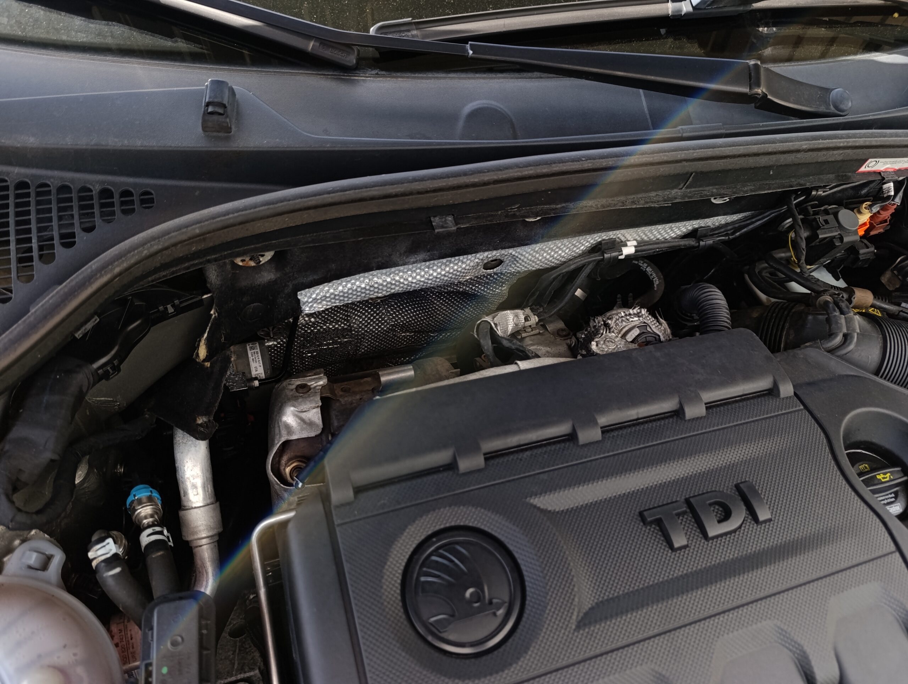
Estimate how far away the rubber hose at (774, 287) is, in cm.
66.0
